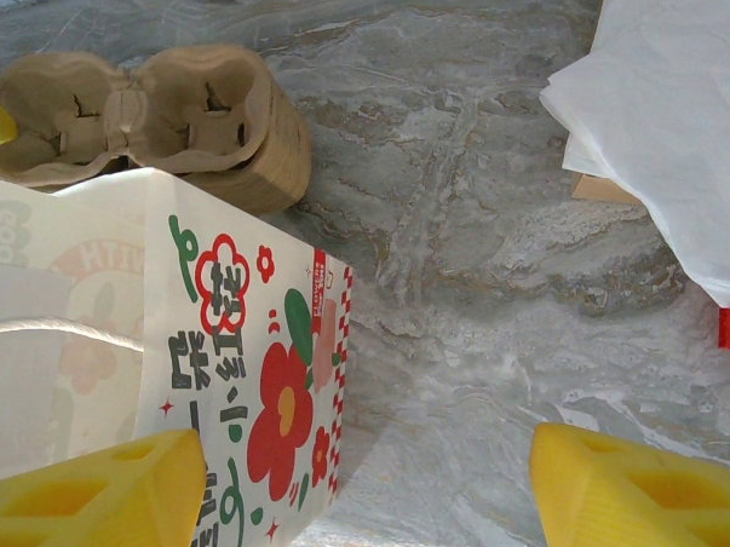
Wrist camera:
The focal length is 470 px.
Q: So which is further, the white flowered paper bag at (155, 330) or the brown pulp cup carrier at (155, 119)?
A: the brown pulp cup carrier
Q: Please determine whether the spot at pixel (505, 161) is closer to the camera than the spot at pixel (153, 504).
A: no
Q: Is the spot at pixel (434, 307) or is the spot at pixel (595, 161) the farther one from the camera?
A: the spot at pixel (434, 307)
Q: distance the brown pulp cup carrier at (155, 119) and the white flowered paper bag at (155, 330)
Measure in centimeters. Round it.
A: 24 cm
